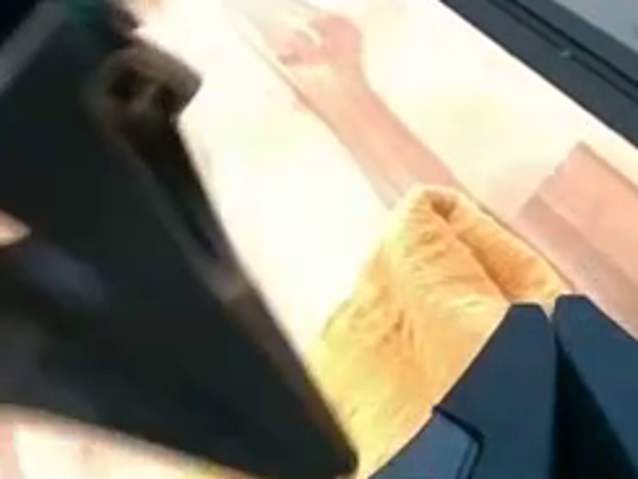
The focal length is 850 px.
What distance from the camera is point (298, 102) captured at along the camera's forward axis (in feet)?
1.091

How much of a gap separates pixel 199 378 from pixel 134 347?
11 millimetres

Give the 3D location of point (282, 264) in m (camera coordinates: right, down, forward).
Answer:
(-0.011, 0.008, 0.299)

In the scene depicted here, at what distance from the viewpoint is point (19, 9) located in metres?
0.136

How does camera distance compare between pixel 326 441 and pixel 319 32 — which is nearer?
pixel 326 441

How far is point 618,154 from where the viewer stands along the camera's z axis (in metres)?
0.216

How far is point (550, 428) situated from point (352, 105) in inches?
9.66

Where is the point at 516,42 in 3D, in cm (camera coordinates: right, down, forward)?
(6.3, -6.2, 25.9)

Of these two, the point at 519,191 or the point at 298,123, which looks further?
the point at 298,123

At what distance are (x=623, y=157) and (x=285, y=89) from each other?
16.3cm

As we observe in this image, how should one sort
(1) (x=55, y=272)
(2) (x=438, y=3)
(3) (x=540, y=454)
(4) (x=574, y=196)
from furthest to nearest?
(2) (x=438, y=3)
(4) (x=574, y=196)
(1) (x=55, y=272)
(3) (x=540, y=454)

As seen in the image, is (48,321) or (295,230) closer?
(48,321)

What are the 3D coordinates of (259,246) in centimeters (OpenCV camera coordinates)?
(-2.0, 0.2, 31.4)

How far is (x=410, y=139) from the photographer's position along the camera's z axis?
0.277m

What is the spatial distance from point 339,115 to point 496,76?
2.72 inches

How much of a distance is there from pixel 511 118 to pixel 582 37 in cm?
3.2

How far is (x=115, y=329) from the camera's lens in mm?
144

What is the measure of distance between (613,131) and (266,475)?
5.21 inches

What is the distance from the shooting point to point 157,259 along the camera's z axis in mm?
139

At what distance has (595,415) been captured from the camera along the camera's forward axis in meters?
0.075

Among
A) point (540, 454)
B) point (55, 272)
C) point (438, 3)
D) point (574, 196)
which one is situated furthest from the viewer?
point (438, 3)

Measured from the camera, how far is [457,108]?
0.267 metres

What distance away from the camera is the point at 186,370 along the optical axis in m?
0.146
